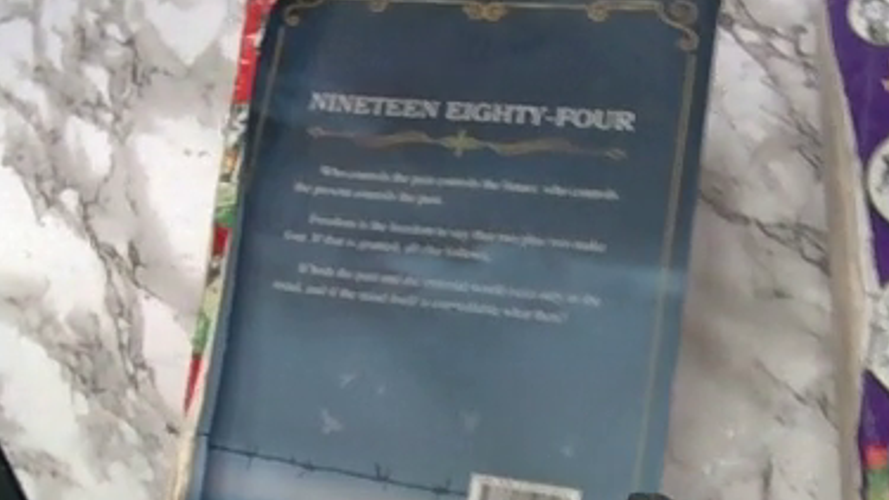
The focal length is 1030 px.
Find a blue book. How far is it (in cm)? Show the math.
Pixel: (420, 444)
Edge pixels: (226, 272), (676, 335)
Size in pixels = sqrt((676 - 226)^2 + (335 - 272)^2) = 454 px
Actual size ≈ 13.7 cm
Distance from the camera = focal length * actual size / size in pixels = 1030 * 13.7 / 454 = 31.1 cm
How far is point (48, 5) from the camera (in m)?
0.53
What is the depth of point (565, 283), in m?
0.30
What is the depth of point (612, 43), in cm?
31.7
